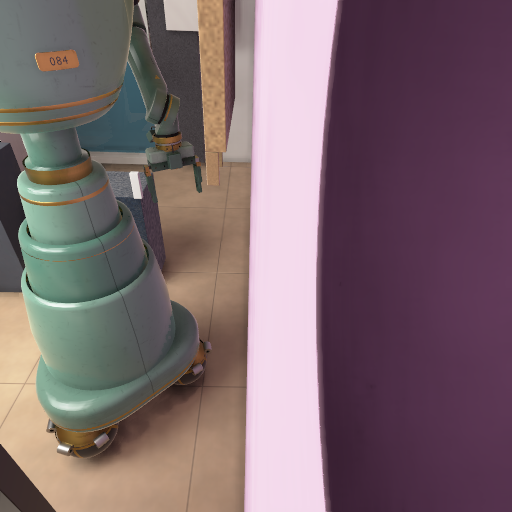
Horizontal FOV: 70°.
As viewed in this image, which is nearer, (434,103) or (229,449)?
(434,103)

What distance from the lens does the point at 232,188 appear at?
240.5 centimetres

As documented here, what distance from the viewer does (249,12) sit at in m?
2.170

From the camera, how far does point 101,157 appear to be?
8.462 ft

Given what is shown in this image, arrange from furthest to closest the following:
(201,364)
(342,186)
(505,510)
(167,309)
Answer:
(201,364), (167,309), (342,186), (505,510)

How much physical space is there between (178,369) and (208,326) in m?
0.408

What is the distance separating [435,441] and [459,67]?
25.3 centimetres

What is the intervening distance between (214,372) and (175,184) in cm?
148.6

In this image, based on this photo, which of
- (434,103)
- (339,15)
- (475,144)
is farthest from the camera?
(339,15)

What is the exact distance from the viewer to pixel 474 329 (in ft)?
0.707

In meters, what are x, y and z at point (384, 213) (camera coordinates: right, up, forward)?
(0.127, 0.042, 0.364)

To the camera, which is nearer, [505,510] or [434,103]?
[505,510]

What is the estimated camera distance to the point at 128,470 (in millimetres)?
1034

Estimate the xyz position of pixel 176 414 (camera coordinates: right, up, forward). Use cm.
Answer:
(-25.3, -50.5, 116.8)

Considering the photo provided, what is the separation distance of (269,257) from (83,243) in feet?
2.598

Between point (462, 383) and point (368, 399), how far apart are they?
0.619 ft

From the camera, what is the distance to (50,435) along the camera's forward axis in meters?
1.104

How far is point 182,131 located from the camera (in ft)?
8.067

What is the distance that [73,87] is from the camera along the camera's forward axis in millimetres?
577

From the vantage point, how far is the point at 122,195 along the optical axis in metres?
1.367

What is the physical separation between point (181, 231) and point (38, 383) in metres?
1.145

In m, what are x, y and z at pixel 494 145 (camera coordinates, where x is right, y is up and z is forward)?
(0.131, 0.061, 0.202)
